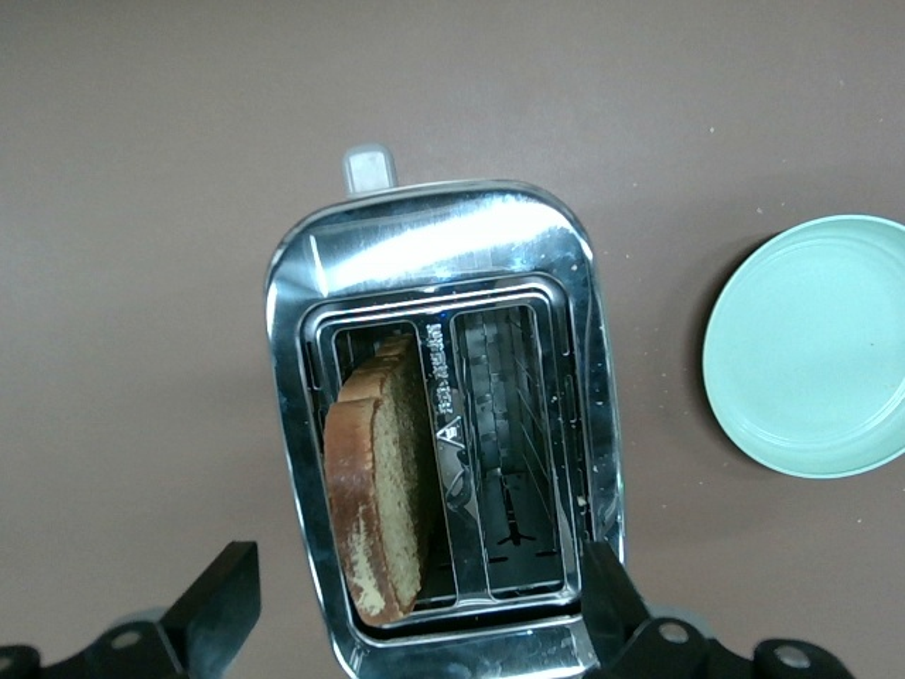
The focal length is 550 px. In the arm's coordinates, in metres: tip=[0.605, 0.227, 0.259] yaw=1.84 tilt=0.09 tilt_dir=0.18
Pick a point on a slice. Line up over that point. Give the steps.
Slice: at (378, 442)
Going straight down, the gripper lands at: (435, 449)
Offset right in the image ~ -0.022 m
Offset up in the image ~ 0.014 m
Image right, in the arm's axes = (cos(yaw), sin(yaw)) = (cos(1.84), sin(1.84)) = (-0.266, 0.964)
Image up, in the arm's axes = (-sin(yaw), cos(yaw)) = (-0.964, -0.266)
Move = offset right * image right + offset up * image up = -0.022 * (-0.266, 0.964) + 0.014 * (-0.964, -0.266) = (-0.008, -0.025) m
New position = tip + move = (0.605, 0.227) + (-0.008, -0.025) = (0.597, 0.202) m
Distance to move = sqrt((-0.008)**2 + (-0.025)**2) = 0.026 m
Lined up to begin with (within 0.02 m)? 0.026 >= 0.02, so no
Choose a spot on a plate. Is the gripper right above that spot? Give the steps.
Plate: at (806, 328)
Going straight down, the gripper lands at: (435, 449)
Offset right in the image ~ 0.280 m
Offset up in the image ~ 0.023 m
Image right, in the arm's axes = (cos(yaw), sin(yaw)) = (cos(1.84), sin(1.84)) = (-0.266, 0.964)
Image up, in the arm's axes = (-sin(yaw), cos(yaw)) = (-0.964, -0.266)
Move = offset right * image right + offset up * image up = 0.280 * (-0.266, 0.964) + 0.023 * (-0.964, -0.266) = (-0.097, 0.264) m
New position = tip + move = (0.605, 0.227) + (-0.097, 0.264) = (0.508, 0.491) m
Distance to move = sqrt((-0.097)**2 + 0.264**2) = 0.281 m
Lined up (within 0.02 m)? 0.281 >= 0.02, so no
